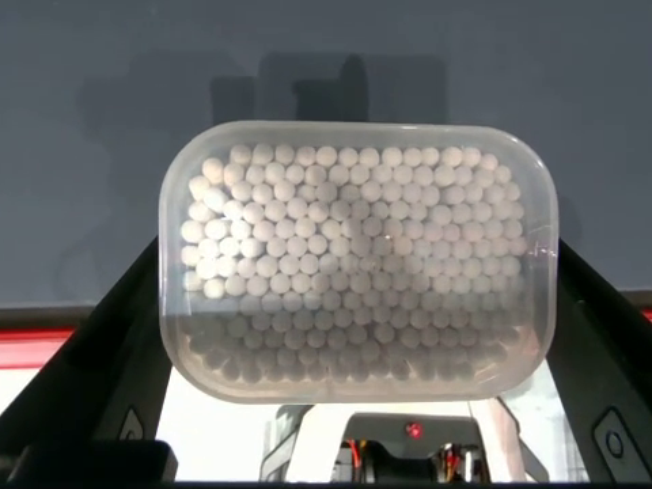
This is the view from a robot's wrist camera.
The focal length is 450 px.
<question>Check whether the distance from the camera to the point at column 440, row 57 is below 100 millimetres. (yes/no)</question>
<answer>no</answer>
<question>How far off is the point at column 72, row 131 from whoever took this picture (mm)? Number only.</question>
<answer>181</answer>
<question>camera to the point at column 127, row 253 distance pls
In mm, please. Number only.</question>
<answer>176</answer>
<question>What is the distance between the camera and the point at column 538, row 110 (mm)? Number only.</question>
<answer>194</answer>
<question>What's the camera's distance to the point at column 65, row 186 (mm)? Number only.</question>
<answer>178</answer>
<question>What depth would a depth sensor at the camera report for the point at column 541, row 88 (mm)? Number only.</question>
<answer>195</answer>
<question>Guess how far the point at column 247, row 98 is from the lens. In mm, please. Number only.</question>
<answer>187</answer>
